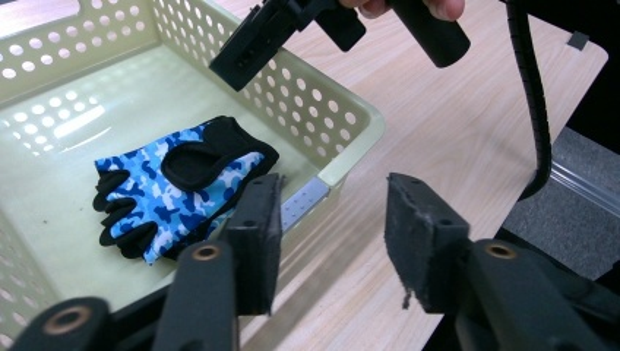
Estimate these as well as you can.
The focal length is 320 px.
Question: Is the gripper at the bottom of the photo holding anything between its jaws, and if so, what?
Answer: Nothing, its jaws are open

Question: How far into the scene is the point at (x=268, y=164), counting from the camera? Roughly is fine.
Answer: 242 millimeters.

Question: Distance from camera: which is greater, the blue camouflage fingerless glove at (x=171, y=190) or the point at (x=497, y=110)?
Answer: The point at (x=497, y=110).

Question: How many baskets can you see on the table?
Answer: There is one basket on the table.

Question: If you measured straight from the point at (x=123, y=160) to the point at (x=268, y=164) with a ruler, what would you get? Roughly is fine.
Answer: 104 millimeters.

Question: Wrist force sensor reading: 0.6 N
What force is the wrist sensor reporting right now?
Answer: The wrist sensor is reporting a force of 0.6 N.

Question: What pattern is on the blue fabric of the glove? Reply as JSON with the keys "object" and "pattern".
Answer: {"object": "glove", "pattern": "camouflage"}

